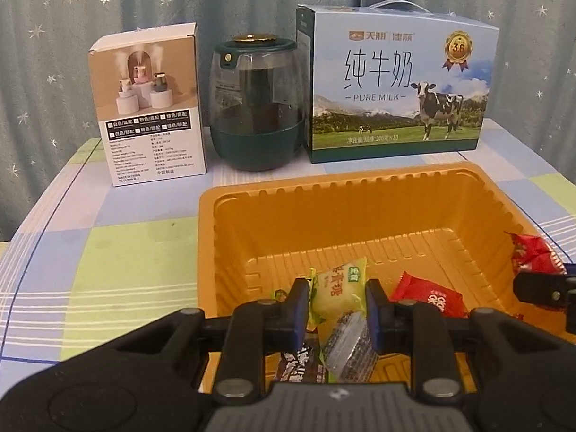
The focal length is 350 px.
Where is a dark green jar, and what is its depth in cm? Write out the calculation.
Position in the image: (256, 110)
Opposite edges: (209, 104), (300, 101)
Size in pixels = sqrt((300 - 209)^2 + (104 - 101)^2) = 91 px
Physical size ≈ 11.0 cm
Distance = focal length * physical size / size in pixels = 350 * 11.0 / 91 = 42.3 cm
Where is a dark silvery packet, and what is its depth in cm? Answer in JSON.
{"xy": [348, 340], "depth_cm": 23.1}
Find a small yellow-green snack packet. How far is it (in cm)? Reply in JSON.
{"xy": [338, 291], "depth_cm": 14.9}
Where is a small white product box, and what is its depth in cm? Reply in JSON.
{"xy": [152, 110], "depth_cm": 36.7}
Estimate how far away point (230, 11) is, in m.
0.563
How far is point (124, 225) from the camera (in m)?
0.340
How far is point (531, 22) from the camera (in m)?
0.630
